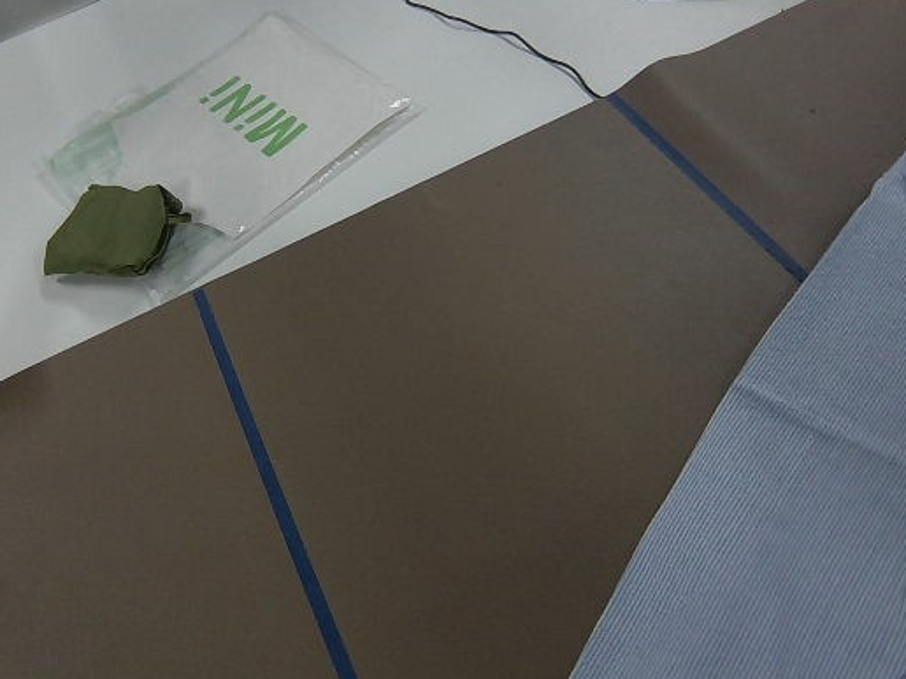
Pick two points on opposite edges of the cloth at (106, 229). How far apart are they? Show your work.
Physical size ≈ 12.3 cm
Edges: (57, 229), (171, 229)
Apparent size = 171 − 57 = 114 px
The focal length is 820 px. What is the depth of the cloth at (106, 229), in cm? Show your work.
Depth = focal length × physical size / apparent size = 820 × 12.3 / 114 = 88.5 cm
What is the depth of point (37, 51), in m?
1.115
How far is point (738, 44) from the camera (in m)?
0.736
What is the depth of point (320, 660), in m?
0.489
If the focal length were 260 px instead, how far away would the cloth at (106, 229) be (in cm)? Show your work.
Depth = focal length × physical size / apparent size = 260 × 12.3 / 114 = 28.1 cm
